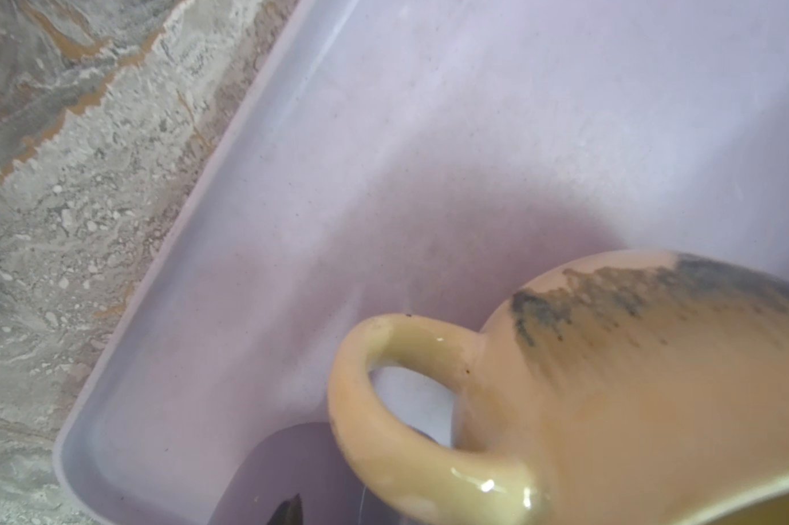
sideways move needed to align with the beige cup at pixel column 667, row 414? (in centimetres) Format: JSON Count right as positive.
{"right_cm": 4.9}

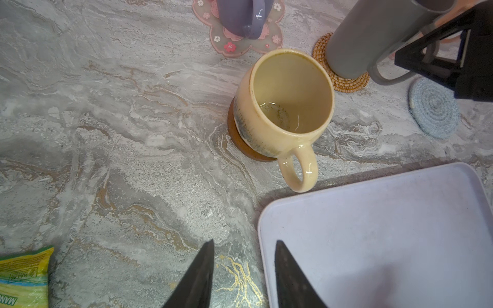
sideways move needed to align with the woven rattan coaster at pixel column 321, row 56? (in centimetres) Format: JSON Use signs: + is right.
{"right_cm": 12.9}

